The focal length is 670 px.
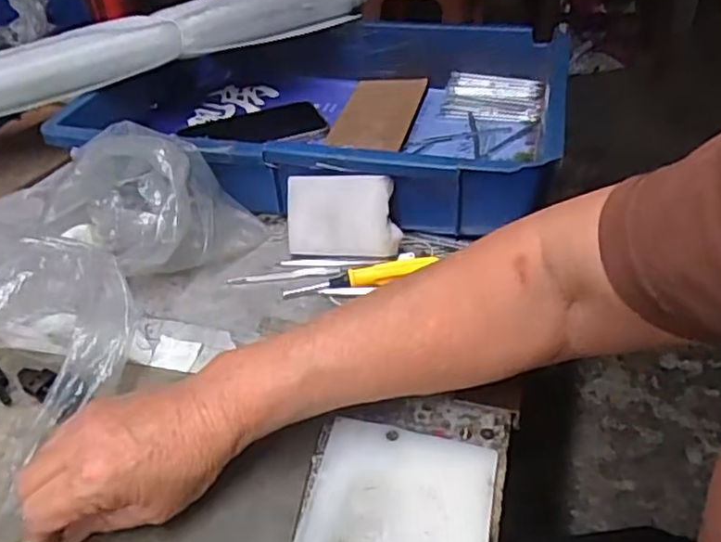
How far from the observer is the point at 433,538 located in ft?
1.122

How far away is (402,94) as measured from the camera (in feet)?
2.292

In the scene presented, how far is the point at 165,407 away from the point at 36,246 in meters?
0.133

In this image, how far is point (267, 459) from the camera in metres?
0.384

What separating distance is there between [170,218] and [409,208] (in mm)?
179

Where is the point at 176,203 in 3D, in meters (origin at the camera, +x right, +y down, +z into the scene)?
(-0.129, -0.048, 0.463)

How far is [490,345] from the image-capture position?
0.343m

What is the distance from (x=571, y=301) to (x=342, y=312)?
0.119 meters

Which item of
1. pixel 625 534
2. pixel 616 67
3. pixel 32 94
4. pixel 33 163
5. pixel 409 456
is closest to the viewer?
pixel 409 456

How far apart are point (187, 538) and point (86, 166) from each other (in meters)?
0.277

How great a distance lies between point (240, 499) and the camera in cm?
37.0

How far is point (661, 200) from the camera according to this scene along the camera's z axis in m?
0.291

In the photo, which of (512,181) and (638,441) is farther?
(638,441)

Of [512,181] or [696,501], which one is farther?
[696,501]

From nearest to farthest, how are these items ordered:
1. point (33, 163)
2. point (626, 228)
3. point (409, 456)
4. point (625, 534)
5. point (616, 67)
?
point (626, 228) → point (409, 456) → point (625, 534) → point (33, 163) → point (616, 67)

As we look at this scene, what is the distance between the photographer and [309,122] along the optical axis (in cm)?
65.7

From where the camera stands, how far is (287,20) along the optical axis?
25.80 inches

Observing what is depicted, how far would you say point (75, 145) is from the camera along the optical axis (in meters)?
0.551

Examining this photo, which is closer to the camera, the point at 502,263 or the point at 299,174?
the point at 502,263

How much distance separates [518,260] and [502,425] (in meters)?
0.113

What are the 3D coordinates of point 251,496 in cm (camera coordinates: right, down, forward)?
(-5.9, 12.1, 37.1)

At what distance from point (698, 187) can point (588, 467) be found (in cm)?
92.6

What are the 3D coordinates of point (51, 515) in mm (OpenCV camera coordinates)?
(-144, 113, 318)
